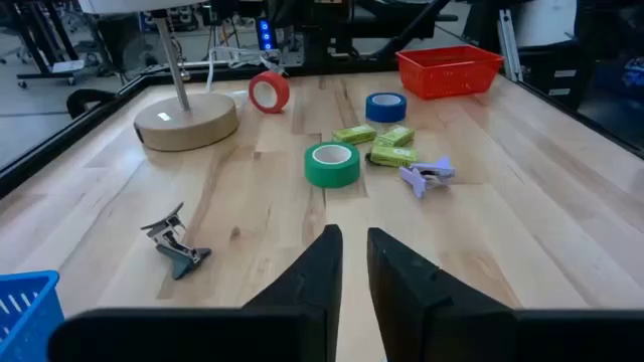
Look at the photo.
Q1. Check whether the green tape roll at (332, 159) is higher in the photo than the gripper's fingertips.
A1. yes

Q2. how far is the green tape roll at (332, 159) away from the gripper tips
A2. approx. 311 millimeters

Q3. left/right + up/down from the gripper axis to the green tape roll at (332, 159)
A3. 1 millimeter to the left, 57 millimeters down

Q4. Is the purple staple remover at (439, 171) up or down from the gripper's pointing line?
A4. down

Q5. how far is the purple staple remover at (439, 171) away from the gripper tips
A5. approx. 300 millimeters

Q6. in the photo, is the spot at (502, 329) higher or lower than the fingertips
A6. lower

